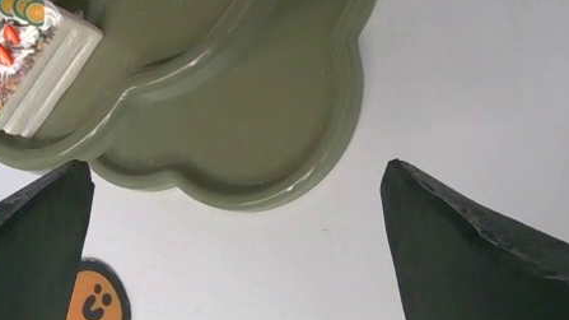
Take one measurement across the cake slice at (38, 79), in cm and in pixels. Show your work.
Physical size ≈ 7.2 cm
Opposite edges: (27, 136), (54, 5)
Size in the image = √((54 - 27)² + (136 - 5)²) = 134 px
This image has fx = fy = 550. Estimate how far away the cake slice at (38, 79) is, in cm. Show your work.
Distance = focal length · physical size / size in the image = 550 · 7.2 / 134 = 29.6 cm
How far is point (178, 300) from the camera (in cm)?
39.0
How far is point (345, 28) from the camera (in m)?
0.361
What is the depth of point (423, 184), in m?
0.121
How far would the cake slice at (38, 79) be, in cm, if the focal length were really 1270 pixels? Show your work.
Distance = focal length · physical size / size in the image = 1270 · 7.2 / 134 = 68.2 cm
